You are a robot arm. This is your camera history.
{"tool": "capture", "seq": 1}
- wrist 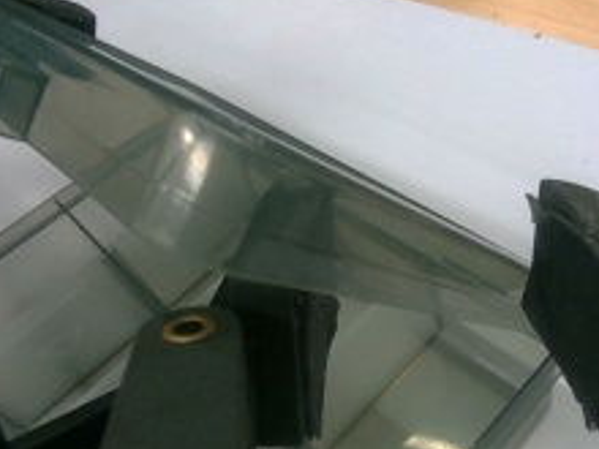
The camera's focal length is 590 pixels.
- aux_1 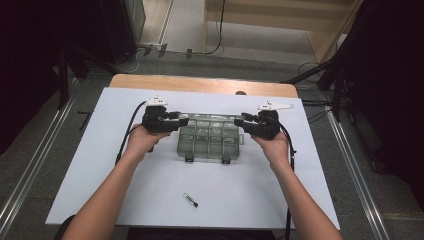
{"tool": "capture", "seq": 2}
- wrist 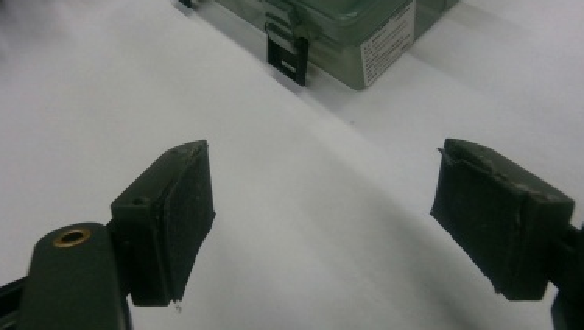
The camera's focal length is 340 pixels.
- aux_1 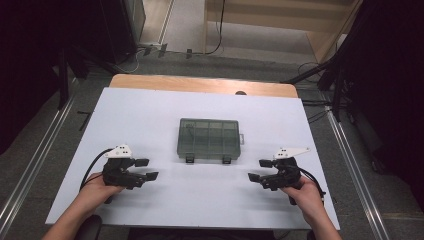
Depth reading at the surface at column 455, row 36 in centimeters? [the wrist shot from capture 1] 32.4 cm
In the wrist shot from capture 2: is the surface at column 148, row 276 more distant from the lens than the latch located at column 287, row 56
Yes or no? No
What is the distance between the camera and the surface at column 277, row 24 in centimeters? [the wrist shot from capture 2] 15.7 cm
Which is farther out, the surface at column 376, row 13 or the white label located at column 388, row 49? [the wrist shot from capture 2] The white label located at column 388, row 49
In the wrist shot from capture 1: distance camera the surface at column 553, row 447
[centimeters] 16.8 cm
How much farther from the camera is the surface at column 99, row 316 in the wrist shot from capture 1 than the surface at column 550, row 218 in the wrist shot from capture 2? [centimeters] 16.5 cm
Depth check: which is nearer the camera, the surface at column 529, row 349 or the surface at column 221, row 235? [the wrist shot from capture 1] The surface at column 221, row 235
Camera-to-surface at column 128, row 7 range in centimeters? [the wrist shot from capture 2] 26.7 cm
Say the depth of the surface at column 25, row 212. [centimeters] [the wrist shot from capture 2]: 19.3 cm
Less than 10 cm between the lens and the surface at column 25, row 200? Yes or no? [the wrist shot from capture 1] No
